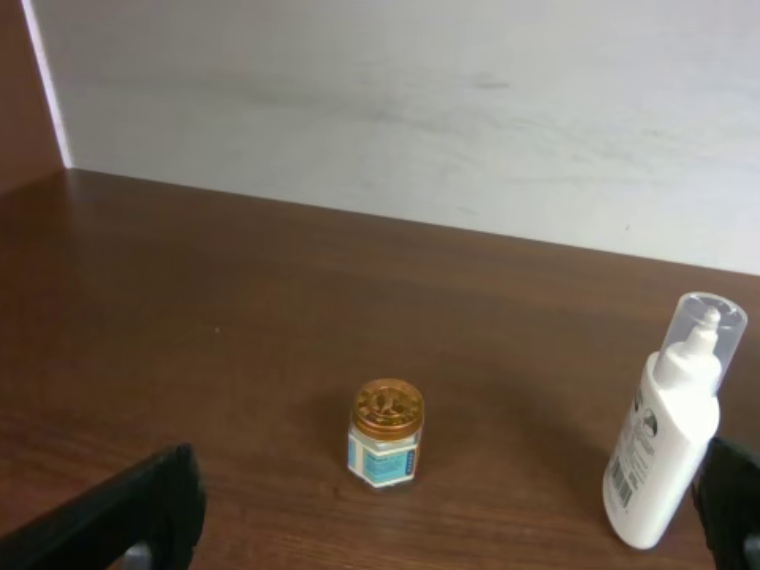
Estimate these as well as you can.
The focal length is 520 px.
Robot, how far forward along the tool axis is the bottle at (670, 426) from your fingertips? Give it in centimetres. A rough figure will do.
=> 11
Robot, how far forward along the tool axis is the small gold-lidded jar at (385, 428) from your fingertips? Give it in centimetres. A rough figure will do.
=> 14
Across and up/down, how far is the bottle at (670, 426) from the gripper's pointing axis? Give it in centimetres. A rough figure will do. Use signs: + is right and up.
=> [+10, -9]
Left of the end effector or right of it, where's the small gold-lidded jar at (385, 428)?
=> left
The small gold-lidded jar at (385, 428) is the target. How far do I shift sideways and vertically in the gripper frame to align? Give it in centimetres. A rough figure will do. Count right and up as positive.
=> [-4, -11]
